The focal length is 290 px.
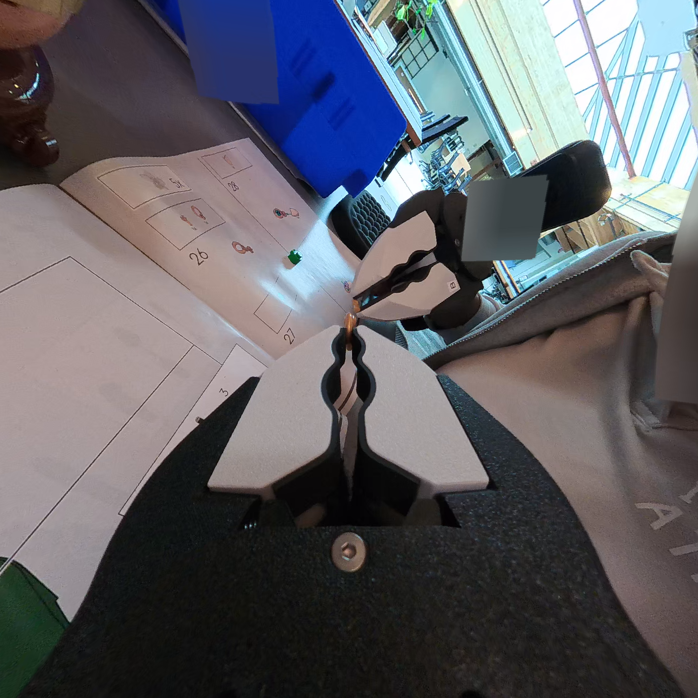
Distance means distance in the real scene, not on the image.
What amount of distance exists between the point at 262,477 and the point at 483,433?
55 mm

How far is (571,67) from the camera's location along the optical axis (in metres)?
4.308

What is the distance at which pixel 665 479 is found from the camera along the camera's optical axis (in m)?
0.167

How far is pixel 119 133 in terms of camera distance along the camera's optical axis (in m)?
0.155

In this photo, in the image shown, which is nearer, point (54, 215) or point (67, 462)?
point (67, 462)

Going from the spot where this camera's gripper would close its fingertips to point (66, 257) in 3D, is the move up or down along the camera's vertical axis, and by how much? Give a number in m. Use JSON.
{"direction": "up", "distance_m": 0.025}

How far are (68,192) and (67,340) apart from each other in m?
0.070

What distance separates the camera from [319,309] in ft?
0.728

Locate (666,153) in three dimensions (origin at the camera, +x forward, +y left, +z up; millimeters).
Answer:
(4187, -4540, 2794)

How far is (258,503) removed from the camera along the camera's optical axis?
62mm

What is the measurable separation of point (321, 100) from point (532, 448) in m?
0.322

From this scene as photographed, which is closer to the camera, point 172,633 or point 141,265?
point 172,633

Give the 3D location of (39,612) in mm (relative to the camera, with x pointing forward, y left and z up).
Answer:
(71, 75, -64)

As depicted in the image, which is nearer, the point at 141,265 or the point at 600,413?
the point at 141,265

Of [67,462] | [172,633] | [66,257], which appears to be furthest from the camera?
[66,257]

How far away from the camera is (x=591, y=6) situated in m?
3.807

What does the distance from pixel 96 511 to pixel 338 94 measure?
1.021ft

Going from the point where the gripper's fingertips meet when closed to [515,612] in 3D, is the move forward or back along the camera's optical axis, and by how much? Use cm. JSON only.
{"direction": "back", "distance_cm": 10.1}

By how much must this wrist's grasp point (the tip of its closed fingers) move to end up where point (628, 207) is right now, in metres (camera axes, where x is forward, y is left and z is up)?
(4.465, -4.391, 2.214)

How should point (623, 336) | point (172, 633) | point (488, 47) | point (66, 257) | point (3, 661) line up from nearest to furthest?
point (172, 633) → point (3, 661) → point (66, 257) → point (623, 336) → point (488, 47)

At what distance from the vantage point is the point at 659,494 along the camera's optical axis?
0.164 metres

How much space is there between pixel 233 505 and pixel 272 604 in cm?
2.2

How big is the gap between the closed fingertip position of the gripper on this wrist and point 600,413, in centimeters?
19.4

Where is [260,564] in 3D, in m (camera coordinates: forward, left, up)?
(0.048, 0.015, -0.036)

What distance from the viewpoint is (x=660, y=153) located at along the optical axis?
4.257 meters

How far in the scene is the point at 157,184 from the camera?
15.4 cm
